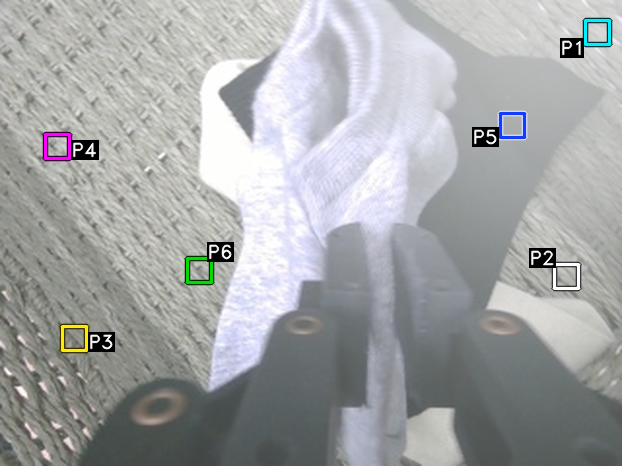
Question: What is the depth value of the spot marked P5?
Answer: 15.8 cm

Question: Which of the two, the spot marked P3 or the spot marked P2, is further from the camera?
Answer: The spot marked P3

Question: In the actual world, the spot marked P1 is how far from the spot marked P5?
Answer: 5.3 cm

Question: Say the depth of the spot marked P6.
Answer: 20.0 cm

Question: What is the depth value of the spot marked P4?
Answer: 21.5 cm

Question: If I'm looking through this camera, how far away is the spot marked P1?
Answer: 16.0 cm

